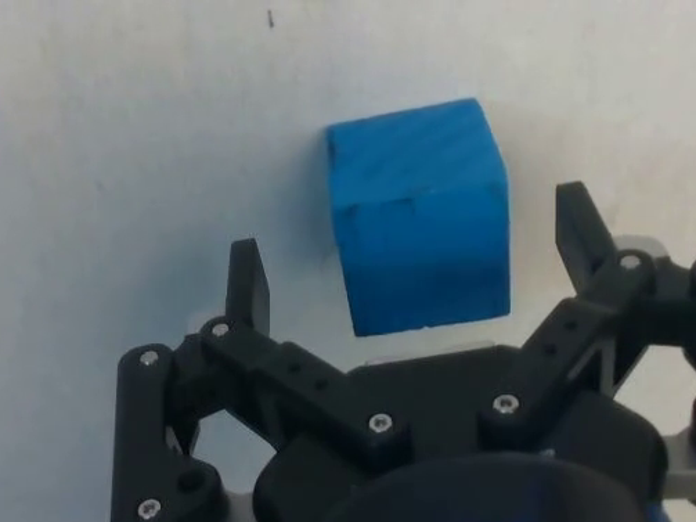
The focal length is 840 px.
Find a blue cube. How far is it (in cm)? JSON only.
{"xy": [418, 176], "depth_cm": 23.9}
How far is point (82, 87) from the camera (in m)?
0.264
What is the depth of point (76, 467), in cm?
38.4
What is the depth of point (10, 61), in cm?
25.9
